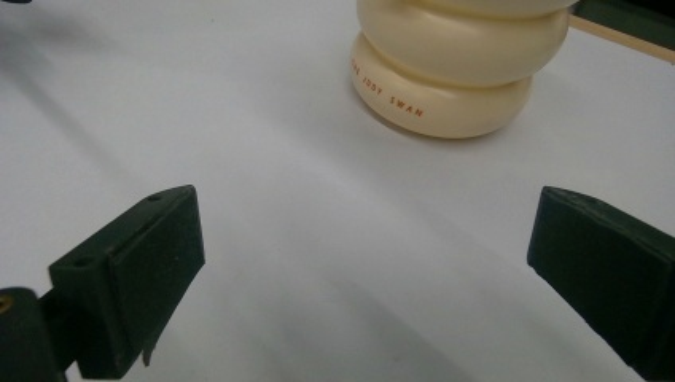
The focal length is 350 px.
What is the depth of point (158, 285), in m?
0.070
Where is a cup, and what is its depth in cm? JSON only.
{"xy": [457, 72], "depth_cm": 14.9}
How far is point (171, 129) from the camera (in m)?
0.174
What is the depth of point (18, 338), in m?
0.046
